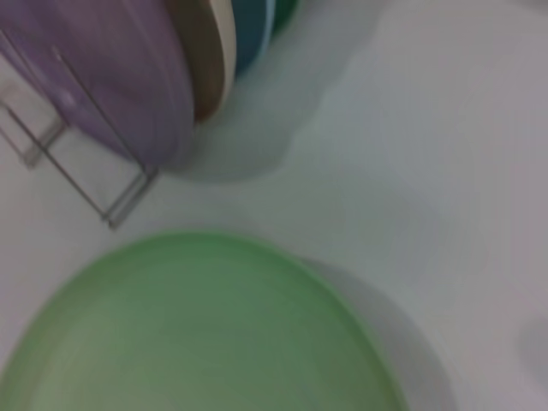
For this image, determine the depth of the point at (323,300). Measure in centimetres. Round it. 25 cm
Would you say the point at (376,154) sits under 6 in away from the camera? no
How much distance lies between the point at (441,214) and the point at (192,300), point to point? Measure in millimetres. 150 mm
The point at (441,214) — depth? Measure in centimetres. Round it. 30 cm
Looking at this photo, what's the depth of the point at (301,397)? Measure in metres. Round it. 0.25 m
